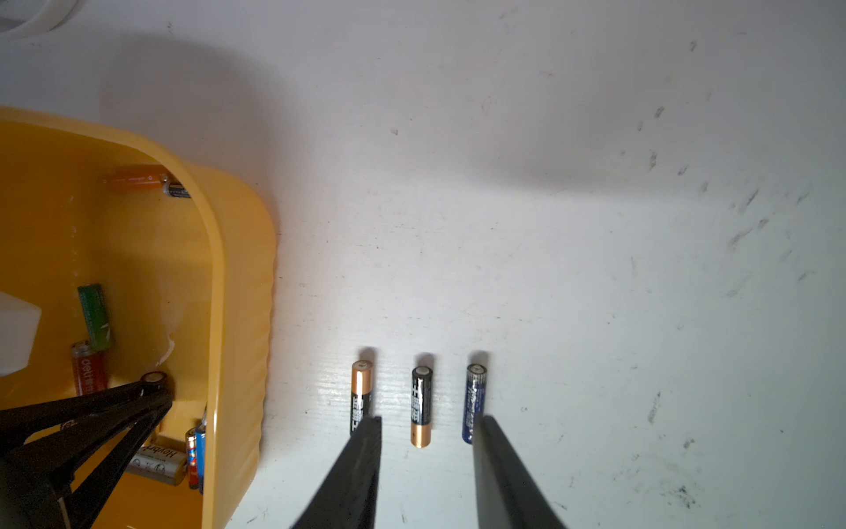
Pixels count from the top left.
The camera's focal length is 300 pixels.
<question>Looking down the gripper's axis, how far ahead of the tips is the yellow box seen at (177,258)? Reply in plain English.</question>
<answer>The along-axis distance from the fingertips to the yellow box seen at (177,258) works out to 114 mm.</answer>
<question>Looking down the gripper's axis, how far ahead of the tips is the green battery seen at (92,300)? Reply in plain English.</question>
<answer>The along-axis distance from the fingertips to the green battery seen at (92,300) works out to 103 mm.</answer>
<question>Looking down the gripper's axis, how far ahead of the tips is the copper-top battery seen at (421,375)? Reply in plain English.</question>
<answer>The along-axis distance from the fingertips to the copper-top battery seen at (421,375) works out to 77 mm.</answer>
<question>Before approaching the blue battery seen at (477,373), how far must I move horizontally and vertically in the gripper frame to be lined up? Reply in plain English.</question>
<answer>Aligning the claw with the blue battery seen at (477,373) in the end effector's frame takes 34 mm right and 54 mm down.</answer>
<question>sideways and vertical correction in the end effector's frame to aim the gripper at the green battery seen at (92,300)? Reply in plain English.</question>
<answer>In the end effector's frame, pointing the fingers straight at the green battery seen at (92,300) calls for a shift of 223 mm left and 22 mm down.</answer>
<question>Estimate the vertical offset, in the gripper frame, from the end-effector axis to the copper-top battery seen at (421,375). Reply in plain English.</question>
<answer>In the end effector's frame, the vertical correction needed to align with the copper-top battery seen at (421,375) is 57 mm down.</answer>
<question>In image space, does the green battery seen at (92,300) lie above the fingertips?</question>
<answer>Yep.</answer>
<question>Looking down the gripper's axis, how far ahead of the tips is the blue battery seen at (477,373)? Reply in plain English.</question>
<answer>The along-axis distance from the fingertips to the blue battery seen at (477,373) works out to 76 mm.</answer>
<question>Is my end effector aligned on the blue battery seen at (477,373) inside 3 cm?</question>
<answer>nope</answer>
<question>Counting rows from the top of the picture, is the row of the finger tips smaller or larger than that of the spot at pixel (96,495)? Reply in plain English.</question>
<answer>The row number is smaller for the finger tips.</answer>
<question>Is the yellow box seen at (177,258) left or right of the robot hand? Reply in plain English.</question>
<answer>For alignment with the yellow box seen at (177,258), the direction of travel is left.</answer>
